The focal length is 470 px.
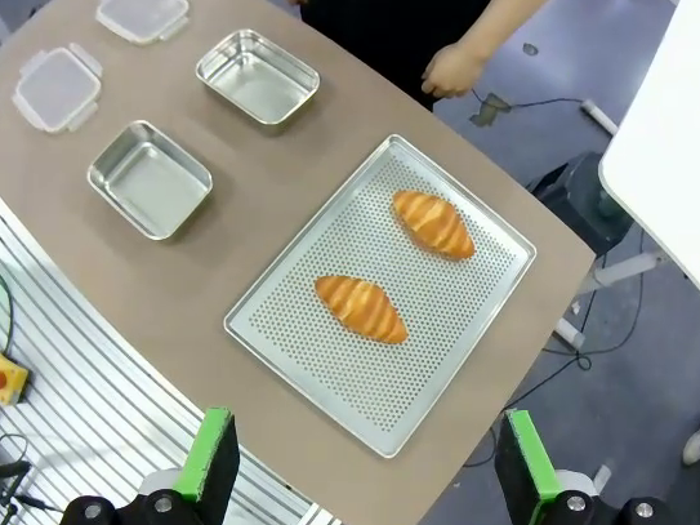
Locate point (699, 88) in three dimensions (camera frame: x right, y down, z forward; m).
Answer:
(0.897, -0.468, 0.911)

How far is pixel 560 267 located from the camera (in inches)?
28.67

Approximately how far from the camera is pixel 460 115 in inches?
72.18

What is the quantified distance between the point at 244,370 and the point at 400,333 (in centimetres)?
22.5

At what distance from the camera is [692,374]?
1.66 meters

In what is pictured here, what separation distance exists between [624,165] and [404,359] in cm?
58.8

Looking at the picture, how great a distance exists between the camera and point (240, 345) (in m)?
0.64

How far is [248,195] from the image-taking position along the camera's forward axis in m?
0.70

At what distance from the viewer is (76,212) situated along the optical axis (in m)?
0.66

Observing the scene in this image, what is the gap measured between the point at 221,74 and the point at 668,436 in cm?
209.2

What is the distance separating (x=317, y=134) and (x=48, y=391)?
665mm

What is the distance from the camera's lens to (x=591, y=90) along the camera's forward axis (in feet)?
6.48

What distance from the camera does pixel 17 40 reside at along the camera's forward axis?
2.385 ft

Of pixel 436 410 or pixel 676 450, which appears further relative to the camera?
pixel 676 450

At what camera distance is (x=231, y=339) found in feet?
2.10

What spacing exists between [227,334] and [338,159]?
1.042 feet

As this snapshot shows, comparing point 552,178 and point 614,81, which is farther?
point 614,81

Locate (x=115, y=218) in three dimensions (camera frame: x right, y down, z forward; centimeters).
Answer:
(-36.4, -7.1, 66.3)

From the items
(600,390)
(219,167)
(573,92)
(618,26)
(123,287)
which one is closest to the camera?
(123,287)

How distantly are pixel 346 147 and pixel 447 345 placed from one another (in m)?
0.35

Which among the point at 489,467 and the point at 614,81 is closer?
the point at 489,467

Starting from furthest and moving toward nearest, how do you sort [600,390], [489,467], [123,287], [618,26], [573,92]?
[618,26], [573,92], [600,390], [489,467], [123,287]

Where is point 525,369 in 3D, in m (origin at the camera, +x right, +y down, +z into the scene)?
(0.272, 0.165, 0.679)
